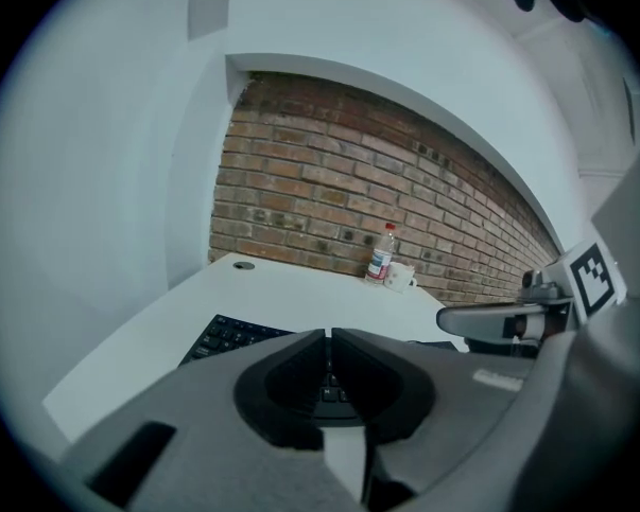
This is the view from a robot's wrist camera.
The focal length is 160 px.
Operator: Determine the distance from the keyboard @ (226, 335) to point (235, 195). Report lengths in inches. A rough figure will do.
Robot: That's roughly 19 in.
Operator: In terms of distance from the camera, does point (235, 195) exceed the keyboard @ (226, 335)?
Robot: Yes.
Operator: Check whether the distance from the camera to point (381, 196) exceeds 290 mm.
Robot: Yes.
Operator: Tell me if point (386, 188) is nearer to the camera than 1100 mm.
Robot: Yes.
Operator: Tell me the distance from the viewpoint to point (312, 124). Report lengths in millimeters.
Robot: Estimated at 454 mm.
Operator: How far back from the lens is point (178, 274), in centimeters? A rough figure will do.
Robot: Roughly 41 cm.
